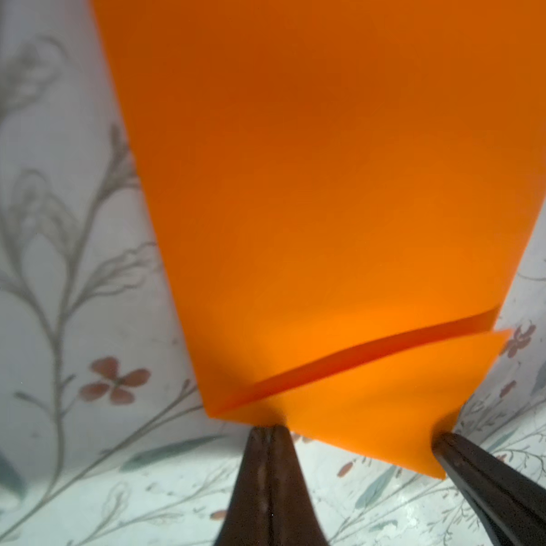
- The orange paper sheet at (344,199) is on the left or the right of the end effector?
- right
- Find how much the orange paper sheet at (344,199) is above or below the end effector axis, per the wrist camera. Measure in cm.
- 7 centimeters up
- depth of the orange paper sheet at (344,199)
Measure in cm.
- approx. 7 centimeters
